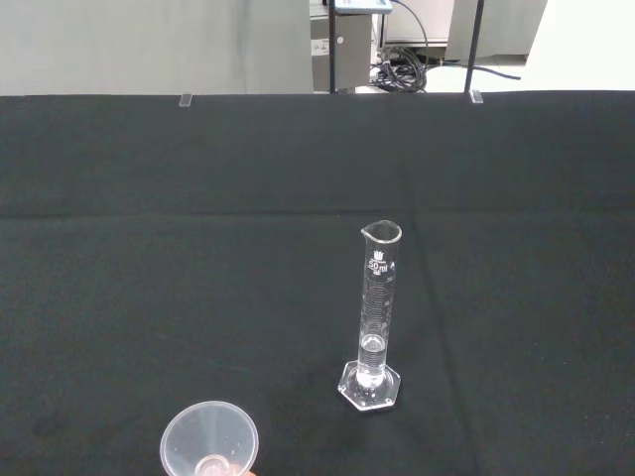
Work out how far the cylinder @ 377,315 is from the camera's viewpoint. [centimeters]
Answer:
Roughly 52.0 centimeters.
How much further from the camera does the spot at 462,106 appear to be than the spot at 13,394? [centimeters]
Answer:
Roughly 44.8 centimeters.
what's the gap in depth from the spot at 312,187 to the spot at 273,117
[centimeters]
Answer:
Roughly 14.8 centimeters.
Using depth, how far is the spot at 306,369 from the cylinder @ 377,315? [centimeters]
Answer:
Roughly 13.2 centimeters.
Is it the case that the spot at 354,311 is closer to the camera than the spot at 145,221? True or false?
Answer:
True.
